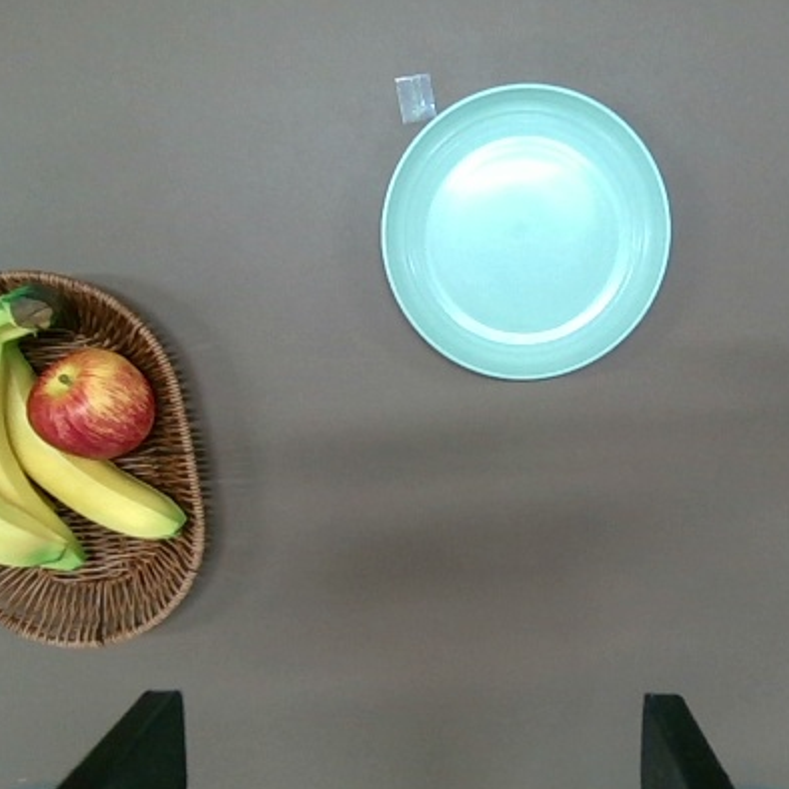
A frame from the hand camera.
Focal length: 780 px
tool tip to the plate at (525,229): 43 cm
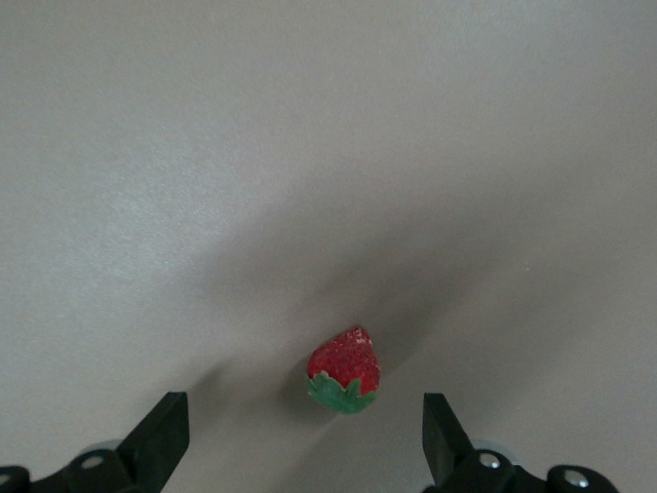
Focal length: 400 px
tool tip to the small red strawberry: 2 cm
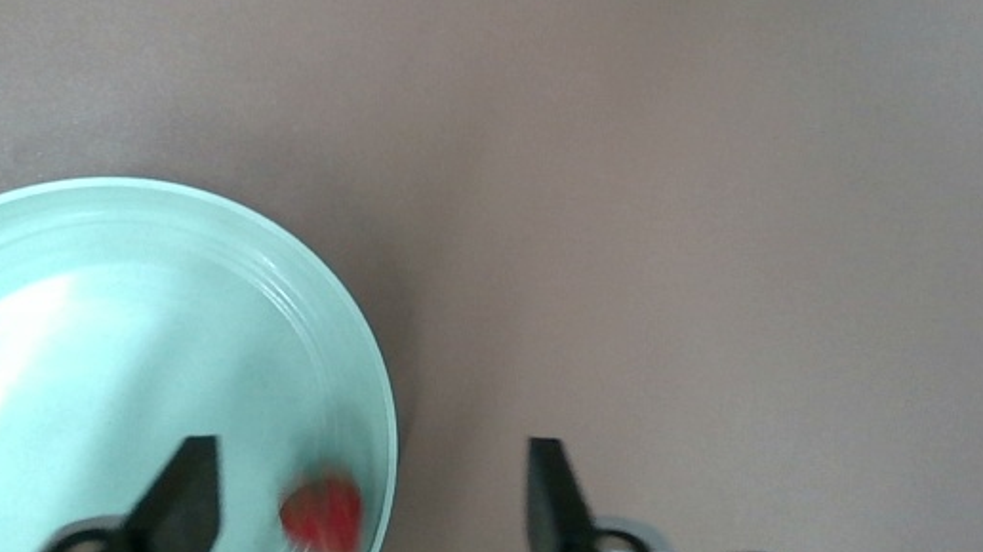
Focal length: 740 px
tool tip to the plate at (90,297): 15 cm
